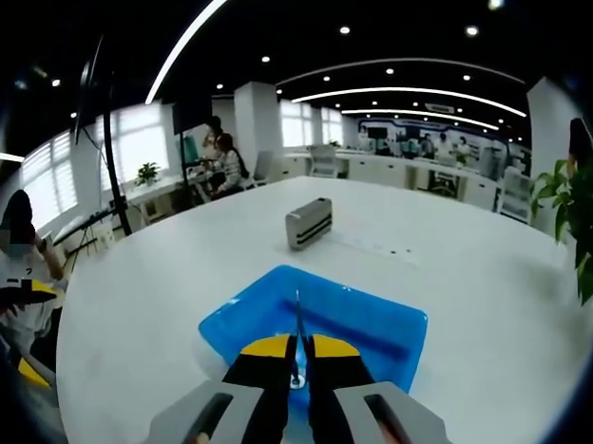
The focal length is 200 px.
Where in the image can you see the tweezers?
(298, 318)

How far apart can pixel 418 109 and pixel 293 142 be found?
3748 mm

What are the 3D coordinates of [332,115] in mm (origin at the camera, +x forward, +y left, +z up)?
(5576, -1086, 3356)

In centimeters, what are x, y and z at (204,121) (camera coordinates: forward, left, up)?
(147.8, 79.8, 89.5)

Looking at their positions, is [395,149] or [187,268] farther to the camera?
[395,149]

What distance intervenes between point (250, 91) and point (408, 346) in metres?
4.57

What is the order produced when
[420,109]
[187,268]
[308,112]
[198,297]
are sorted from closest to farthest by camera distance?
1. [198,297]
2. [187,268]
3. [420,109]
4. [308,112]

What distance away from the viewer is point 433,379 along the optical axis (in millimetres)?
111

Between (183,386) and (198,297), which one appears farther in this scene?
(198,297)

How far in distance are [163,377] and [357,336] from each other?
0.699ft

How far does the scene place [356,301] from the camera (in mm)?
176

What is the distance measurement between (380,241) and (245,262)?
257mm

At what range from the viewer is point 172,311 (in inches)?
8.62

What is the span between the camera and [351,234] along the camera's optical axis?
40.4 centimetres

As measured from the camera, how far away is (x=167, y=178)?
2518 millimetres

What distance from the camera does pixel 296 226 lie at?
0.34m

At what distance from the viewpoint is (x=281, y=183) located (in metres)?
0.95

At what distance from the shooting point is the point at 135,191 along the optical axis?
2.04 metres
